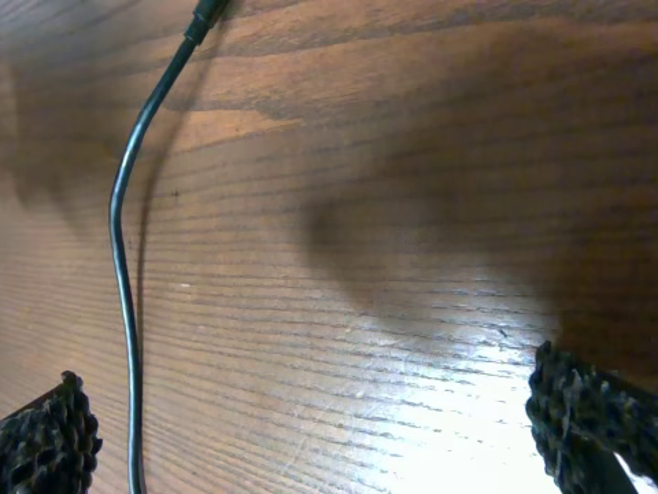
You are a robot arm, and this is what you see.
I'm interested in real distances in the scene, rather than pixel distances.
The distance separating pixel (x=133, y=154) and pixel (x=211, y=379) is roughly 3.5 inches.
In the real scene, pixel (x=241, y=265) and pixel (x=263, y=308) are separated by 0.7 inches, point to point.
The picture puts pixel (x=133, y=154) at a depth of 6.1 inches.
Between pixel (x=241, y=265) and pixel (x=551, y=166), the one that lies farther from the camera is pixel (x=241, y=265).
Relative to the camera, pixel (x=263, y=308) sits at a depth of 5.9 inches.
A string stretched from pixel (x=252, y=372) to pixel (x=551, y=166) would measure 4.4 inches.
